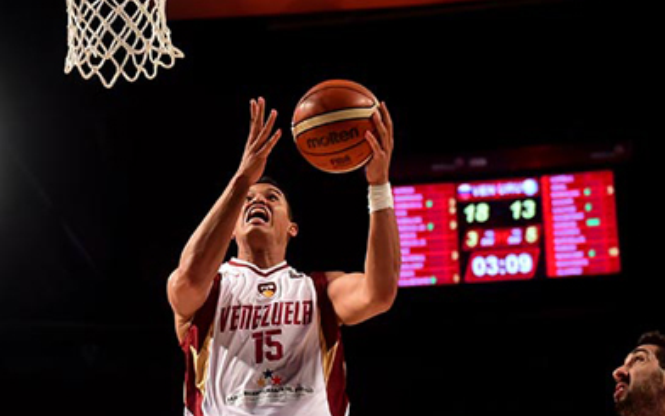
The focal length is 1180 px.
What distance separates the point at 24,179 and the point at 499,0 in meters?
4.86

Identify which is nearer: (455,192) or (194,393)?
(194,393)

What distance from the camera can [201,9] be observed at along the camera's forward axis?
838 centimetres

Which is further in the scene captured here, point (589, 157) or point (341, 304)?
point (589, 157)

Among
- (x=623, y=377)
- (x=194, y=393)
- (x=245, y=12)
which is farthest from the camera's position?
(x=245, y=12)

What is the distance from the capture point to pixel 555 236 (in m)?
9.42

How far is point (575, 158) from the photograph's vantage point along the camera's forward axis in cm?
1011

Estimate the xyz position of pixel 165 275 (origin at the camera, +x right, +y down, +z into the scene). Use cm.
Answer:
(-172, 70, 1209)

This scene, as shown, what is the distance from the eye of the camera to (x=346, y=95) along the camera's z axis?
4.08 meters

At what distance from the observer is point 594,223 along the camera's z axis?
9.46 m

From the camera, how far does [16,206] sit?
39.1ft

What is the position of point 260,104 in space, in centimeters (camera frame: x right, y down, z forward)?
(-24, -34, 390)

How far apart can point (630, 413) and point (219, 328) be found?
1.97m

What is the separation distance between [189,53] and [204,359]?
679 cm

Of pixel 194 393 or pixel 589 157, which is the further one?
pixel 589 157

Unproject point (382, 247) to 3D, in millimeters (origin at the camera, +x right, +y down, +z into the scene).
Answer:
(164, 129, 3887)

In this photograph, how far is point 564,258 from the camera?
30.5 ft

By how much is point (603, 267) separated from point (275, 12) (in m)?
3.22

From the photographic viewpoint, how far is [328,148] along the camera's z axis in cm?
405

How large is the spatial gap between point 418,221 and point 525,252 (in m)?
0.88

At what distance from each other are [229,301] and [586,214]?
595 centimetres

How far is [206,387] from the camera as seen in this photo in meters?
3.89

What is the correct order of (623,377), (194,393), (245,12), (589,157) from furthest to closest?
(589,157) > (245,12) > (623,377) > (194,393)
